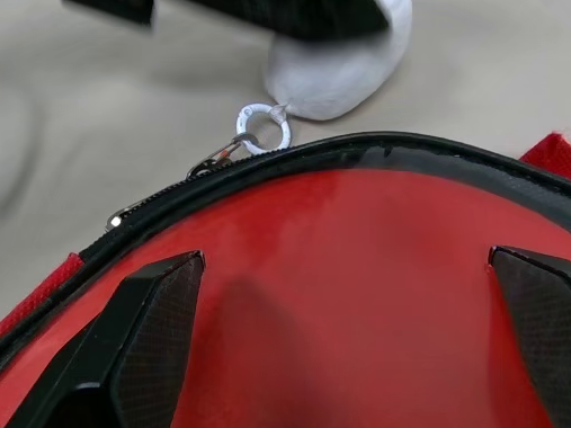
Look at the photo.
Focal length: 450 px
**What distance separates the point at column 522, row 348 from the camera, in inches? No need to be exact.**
Approximately 3 inches.

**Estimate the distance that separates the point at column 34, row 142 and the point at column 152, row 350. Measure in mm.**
Approximately 163 millimeters.

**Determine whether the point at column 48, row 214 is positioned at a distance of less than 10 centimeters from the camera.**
No.

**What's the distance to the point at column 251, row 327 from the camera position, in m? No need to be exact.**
Approximately 0.10 meters.

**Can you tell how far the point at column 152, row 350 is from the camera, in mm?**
Approximately 72 millimeters.

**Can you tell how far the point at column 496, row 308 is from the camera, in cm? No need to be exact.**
Approximately 10 centimeters.

